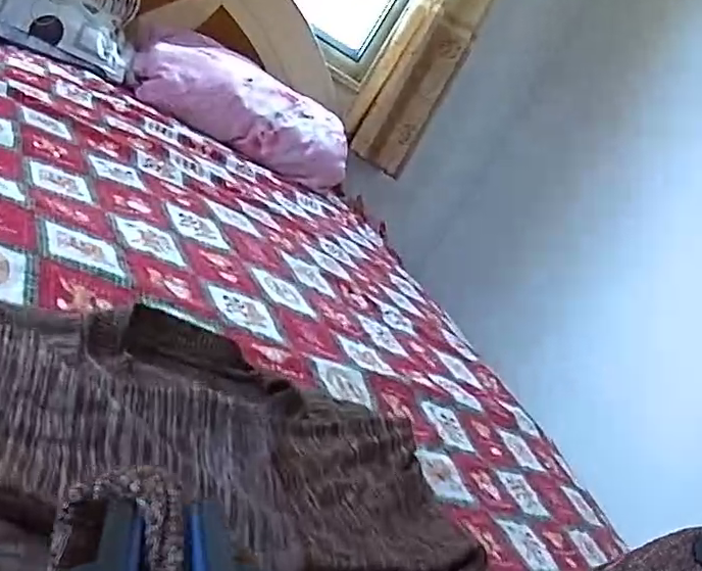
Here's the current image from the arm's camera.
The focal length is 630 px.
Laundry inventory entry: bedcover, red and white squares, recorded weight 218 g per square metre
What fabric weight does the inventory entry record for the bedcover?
The entry records a fabric weight of 218 g per square metre.

Depth estimate for the small brown knitted sweater at (123,400), please. Measure in m. Reply in plain English.
The camera is 0.36 m from the small brown knitted sweater at (123,400).

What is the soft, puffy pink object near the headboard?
A pillow

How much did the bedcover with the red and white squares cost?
Can't tell from the photo

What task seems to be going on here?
Probably handling or folding clothing

